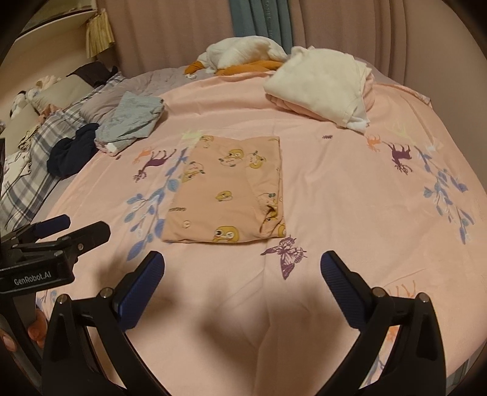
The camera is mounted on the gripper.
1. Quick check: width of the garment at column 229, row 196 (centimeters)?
Something like 16.9 centimeters.
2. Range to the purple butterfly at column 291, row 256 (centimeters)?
The camera is 22.6 centimeters from the purple butterfly at column 291, row 256.
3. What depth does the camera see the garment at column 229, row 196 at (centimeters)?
About 27.7 centimeters from the camera.
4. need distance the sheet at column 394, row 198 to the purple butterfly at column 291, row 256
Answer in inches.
Best guess: 8.5 inches.
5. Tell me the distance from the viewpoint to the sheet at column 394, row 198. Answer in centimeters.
25.0 centimeters or so.
